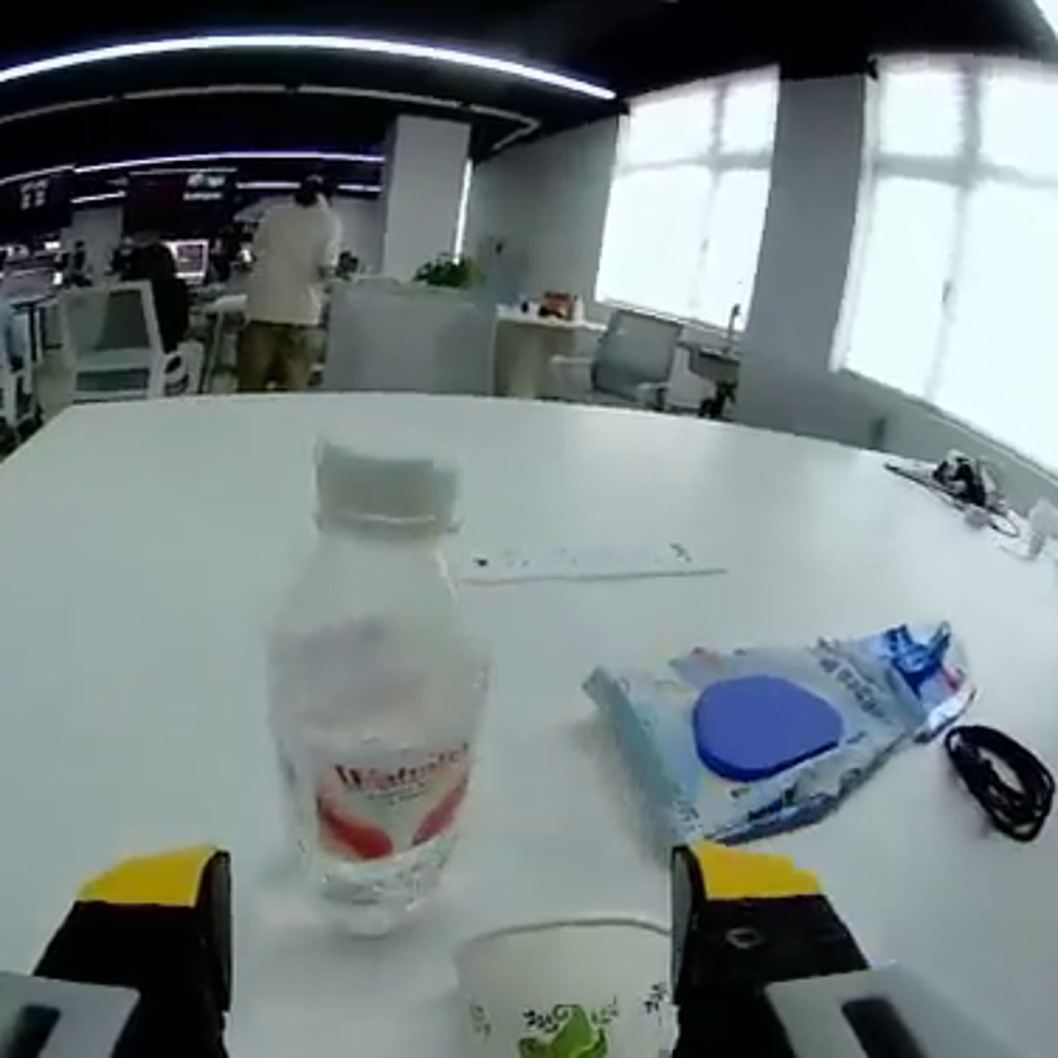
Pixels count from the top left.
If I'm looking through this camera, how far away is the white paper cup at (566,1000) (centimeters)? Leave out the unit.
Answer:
12.7
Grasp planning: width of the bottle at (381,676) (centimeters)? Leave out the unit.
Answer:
5.3
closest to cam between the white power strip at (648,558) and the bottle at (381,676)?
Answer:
bottle
